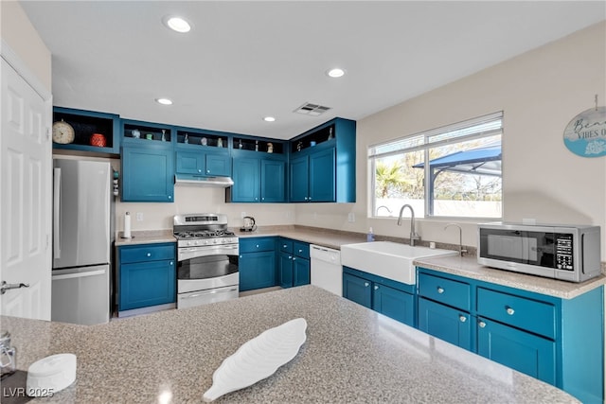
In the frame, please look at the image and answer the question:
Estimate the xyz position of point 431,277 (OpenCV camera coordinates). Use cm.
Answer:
(92, 54, 203)

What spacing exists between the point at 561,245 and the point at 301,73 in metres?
2.02

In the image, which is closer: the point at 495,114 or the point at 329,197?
the point at 495,114

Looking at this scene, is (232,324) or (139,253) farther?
(139,253)

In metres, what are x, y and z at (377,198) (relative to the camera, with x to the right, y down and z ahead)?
(0.88, -0.04, 3.37)

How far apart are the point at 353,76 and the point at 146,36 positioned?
4.87ft

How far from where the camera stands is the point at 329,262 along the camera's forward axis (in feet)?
9.88

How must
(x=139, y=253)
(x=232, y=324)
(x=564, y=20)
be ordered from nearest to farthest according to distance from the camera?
(x=232, y=324) → (x=564, y=20) → (x=139, y=253)

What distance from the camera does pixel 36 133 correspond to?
1771 mm

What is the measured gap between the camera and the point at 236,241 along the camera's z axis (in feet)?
12.5

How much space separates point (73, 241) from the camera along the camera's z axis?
2.70 m

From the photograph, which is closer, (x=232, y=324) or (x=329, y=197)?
(x=232, y=324)

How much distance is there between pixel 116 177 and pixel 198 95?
1.58 metres

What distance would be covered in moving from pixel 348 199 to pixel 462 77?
67.2 inches

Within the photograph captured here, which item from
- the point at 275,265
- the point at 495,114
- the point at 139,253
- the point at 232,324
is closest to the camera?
the point at 232,324

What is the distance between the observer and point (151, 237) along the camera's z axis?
3.69 meters

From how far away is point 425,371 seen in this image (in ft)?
2.43

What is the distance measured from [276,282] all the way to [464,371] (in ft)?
11.8

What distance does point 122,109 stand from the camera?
10.2 ft

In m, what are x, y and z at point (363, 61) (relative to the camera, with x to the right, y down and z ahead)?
(0.44, -1.02, 2.07)

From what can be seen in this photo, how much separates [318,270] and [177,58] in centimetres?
240

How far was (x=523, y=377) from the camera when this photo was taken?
2.35 ft

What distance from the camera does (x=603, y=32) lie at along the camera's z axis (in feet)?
5.44
